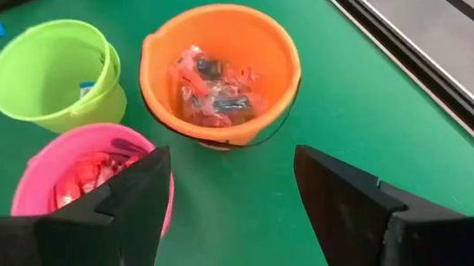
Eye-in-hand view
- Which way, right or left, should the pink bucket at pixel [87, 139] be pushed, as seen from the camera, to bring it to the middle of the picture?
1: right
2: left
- 1
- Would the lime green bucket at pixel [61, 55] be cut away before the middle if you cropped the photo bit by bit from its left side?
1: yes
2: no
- 1
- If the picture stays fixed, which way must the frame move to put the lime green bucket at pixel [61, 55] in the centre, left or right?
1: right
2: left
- 2
